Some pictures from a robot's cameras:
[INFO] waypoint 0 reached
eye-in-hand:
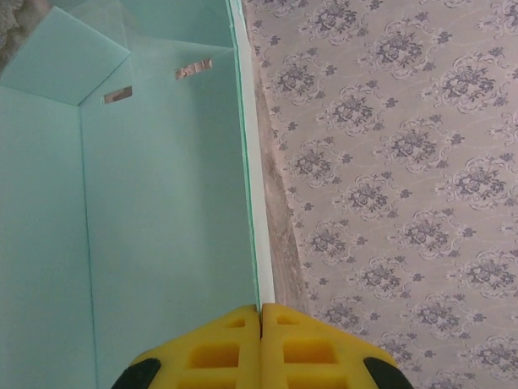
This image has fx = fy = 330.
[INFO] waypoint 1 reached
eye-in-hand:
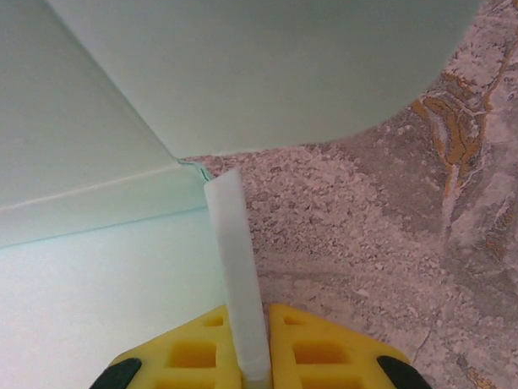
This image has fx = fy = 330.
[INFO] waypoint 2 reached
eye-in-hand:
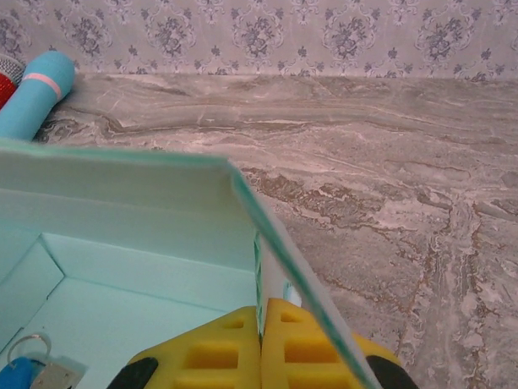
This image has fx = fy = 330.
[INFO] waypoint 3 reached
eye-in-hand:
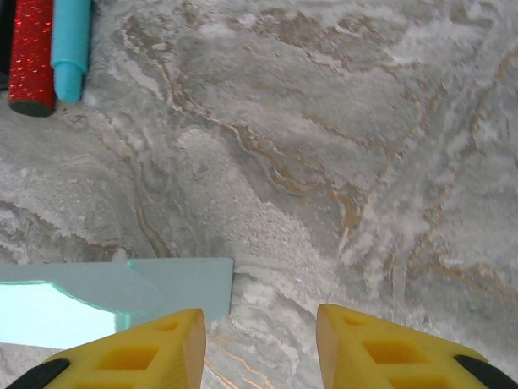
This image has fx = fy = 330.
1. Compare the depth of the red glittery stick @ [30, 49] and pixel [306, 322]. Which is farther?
red glittery stick @ [30, 49]
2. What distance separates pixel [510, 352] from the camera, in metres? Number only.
0.173
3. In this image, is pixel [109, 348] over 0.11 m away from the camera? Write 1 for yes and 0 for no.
0
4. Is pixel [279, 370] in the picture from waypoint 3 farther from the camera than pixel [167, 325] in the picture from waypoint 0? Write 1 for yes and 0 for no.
1
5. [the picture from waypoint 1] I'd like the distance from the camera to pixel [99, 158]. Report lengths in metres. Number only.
0.109
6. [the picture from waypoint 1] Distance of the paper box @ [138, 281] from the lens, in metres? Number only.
0.106
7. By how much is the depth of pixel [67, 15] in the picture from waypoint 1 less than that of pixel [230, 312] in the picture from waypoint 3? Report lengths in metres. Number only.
0.120
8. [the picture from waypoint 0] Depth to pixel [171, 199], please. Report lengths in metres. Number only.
0.140
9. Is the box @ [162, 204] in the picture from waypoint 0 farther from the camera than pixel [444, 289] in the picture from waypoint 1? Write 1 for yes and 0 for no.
1
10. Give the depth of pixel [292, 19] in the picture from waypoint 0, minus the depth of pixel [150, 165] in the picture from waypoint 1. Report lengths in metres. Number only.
0.319
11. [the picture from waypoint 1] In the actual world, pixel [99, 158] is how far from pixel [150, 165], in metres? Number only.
0.018
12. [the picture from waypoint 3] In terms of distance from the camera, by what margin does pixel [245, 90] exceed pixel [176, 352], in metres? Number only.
0.203
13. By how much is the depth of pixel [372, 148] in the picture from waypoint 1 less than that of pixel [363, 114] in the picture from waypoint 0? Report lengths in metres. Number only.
0.318
